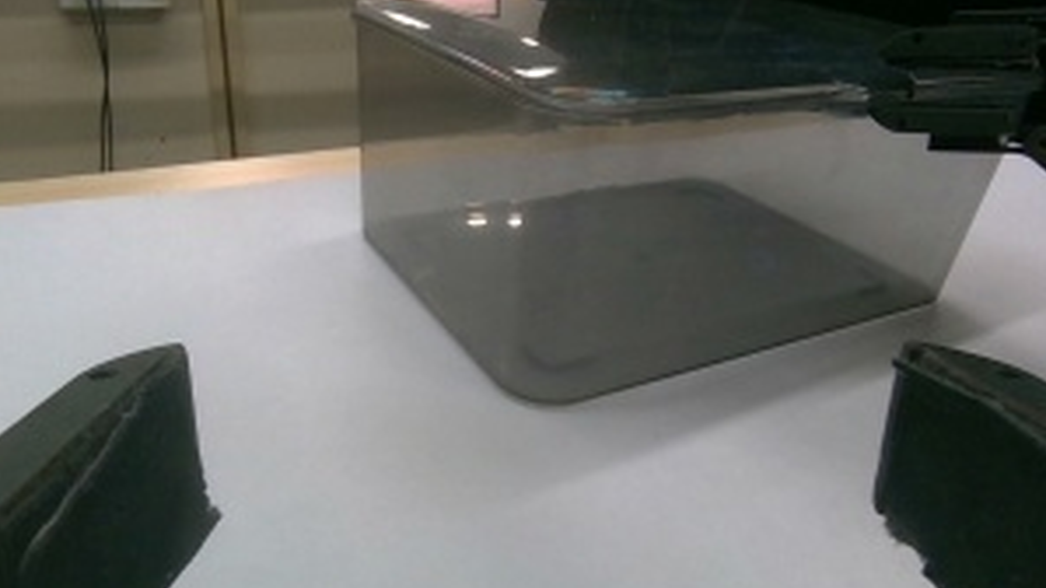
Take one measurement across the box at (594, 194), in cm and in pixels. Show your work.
Real size ≈ 25.4 cm
Edges: (362, 194), (981, 194)
Apparent size = 981 − 362 = 619 px
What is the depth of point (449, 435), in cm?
23.9
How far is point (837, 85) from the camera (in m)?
0.235
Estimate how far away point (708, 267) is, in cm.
25.1
